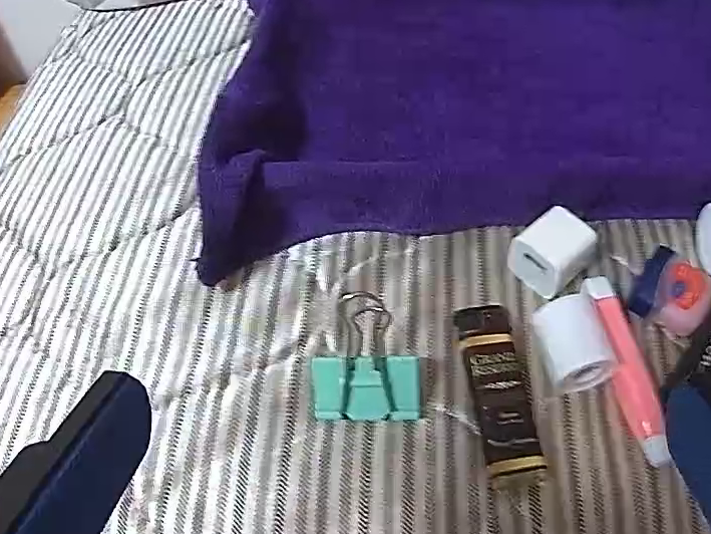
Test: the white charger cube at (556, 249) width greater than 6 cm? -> no
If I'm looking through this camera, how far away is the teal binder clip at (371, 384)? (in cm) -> 23.2
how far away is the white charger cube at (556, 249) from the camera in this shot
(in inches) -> 10.1
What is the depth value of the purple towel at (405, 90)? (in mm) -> 356
